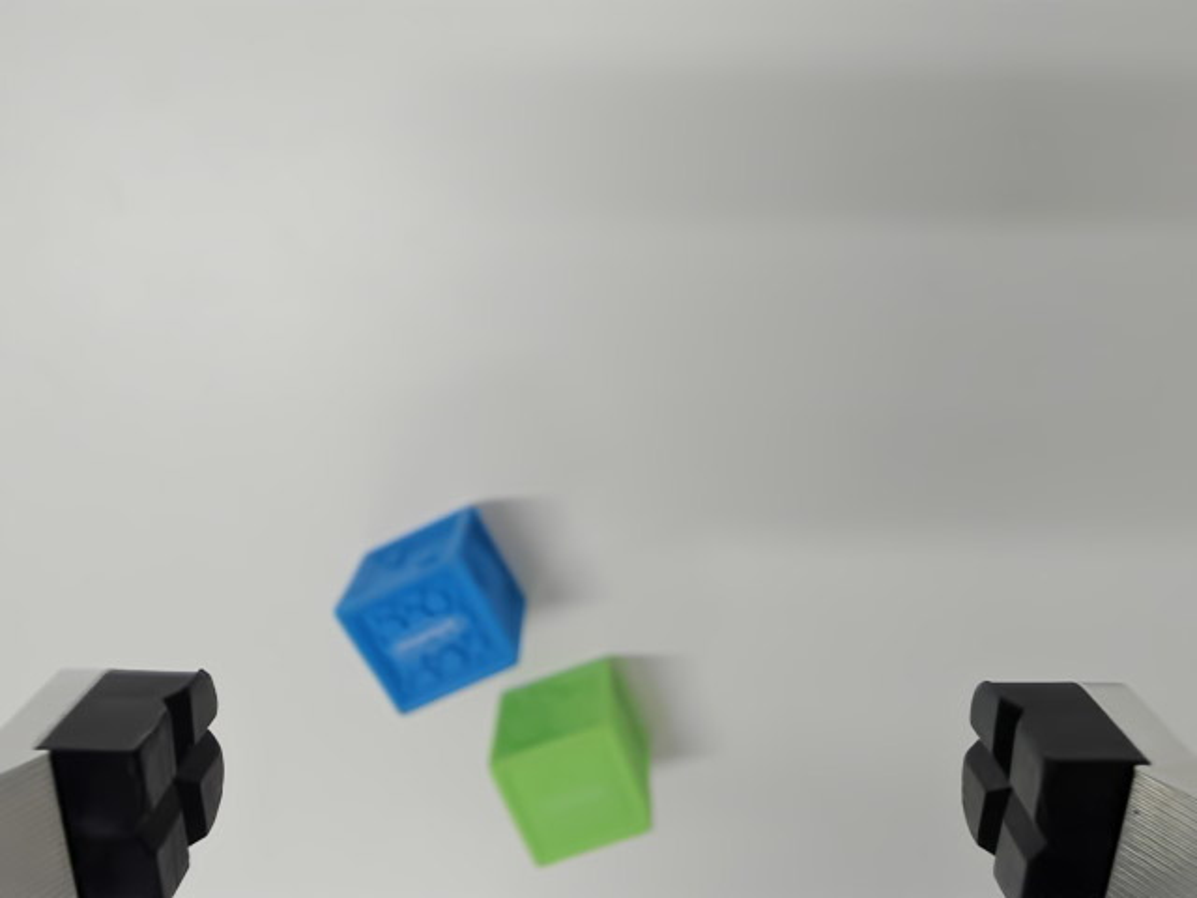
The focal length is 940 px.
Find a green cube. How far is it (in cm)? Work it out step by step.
Location: (571, 739)
Edges: (545, 680), (600, 845)
Apparent size = sqrt((600 - 545)^2 + (845 - 680)^2) = 174 px
Real size ≈ 7.3 cm
Distance = focal length * real size / apparent size = 940 * 7.3 / 174 = 39.4 cm
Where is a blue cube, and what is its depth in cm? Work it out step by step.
Location: (431, 608)
Edges: (359, 649), (510, 574)
Apparent size = sqrt((510 - 359)^2 + (649 - 574)^2) = 169 px
Real size ≈ 6.9 cm
Distance = focal length * real size / apparent size = 940 * 6.9 / 169 = 38.4 cm
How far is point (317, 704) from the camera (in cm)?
43.9
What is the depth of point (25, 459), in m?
0.40
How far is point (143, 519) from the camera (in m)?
0.41
